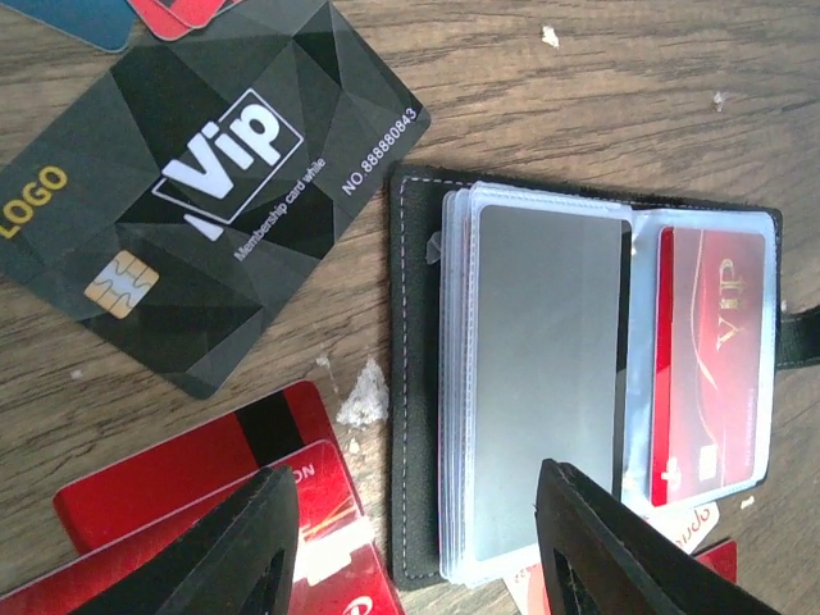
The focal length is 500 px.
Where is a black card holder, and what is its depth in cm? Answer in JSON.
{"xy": [419, 188], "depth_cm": 12.3}
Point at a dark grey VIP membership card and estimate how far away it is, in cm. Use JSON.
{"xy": [174, 205], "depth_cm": 10.0}
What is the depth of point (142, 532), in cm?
10.0
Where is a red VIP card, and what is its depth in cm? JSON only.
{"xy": [710, 274], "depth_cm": 15.8}
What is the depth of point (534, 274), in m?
0.124
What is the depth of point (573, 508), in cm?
7.5
